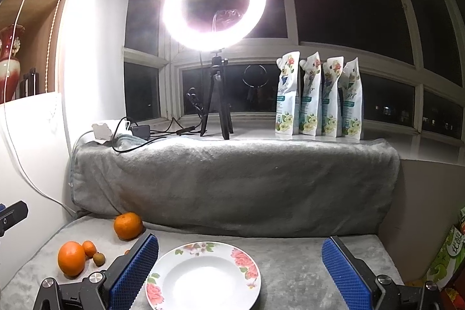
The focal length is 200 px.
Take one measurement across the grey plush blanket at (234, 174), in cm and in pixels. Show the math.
Physical size ≈ 20.0 cm
Edges: (234, 236), (235, 140)
Size in the image = √((235 - 234)² + (236 - 140)²) = 96 px
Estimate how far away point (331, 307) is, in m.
0.229
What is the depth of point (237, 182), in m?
0.372
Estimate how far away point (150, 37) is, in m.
0.852
